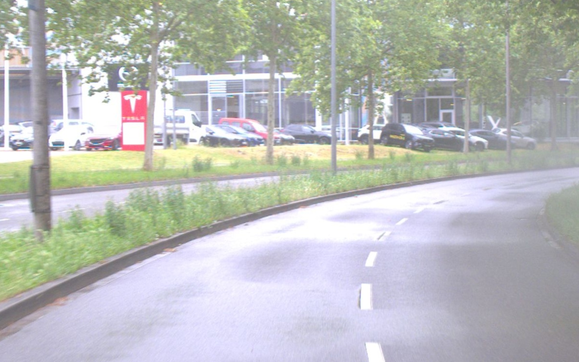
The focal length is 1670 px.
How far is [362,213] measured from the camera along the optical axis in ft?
122

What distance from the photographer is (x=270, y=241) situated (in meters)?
25.7

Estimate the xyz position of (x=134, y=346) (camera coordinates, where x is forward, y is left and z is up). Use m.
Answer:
(12.42, 1.15, -1.22)

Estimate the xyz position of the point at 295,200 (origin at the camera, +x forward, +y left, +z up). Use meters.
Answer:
(39.88, -0.15, -0.46)

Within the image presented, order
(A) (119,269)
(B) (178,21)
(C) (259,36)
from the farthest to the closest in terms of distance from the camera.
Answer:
(C) (259,36)
(B) (178,21)
(A) (119,269)

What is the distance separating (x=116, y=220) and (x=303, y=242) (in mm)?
3507

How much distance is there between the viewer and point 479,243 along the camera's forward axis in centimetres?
2660

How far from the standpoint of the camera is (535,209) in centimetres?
4132

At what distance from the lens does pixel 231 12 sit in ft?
221

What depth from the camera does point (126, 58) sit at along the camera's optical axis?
6588 centimetres

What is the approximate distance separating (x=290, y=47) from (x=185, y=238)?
5286 centimetres

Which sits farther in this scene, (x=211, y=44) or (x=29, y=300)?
(x=211, y=44)

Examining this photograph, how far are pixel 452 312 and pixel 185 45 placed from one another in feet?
176

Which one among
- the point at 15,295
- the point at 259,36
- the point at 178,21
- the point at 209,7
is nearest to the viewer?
the point at 15,295

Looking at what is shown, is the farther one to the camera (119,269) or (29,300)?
(119,269)

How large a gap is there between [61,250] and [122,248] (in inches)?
123

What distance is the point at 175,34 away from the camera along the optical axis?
2498 inches

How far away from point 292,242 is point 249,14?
135ft

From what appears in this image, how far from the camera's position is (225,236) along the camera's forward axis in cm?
2686

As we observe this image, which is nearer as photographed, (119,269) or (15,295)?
(15,295)

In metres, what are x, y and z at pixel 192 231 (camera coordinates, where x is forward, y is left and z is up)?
(26.26, 1.52, -0.78)

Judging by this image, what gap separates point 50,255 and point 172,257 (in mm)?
4742

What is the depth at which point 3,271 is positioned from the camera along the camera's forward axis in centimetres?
1513
